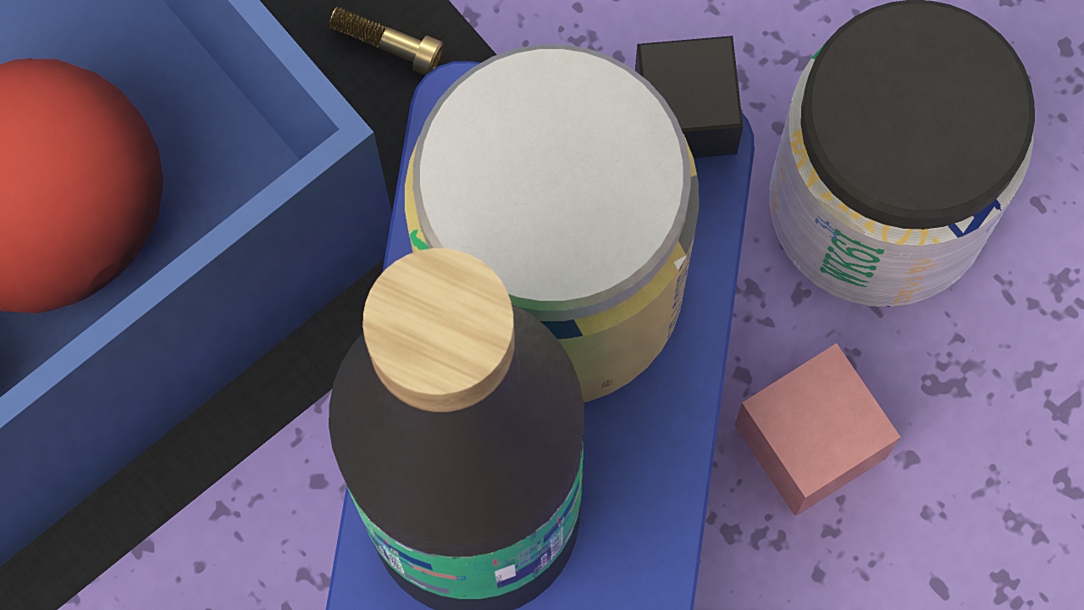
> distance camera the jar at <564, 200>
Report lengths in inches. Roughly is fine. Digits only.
25
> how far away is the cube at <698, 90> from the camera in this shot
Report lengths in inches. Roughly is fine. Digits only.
29
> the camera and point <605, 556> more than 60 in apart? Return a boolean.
False
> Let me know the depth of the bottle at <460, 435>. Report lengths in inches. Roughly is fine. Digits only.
22
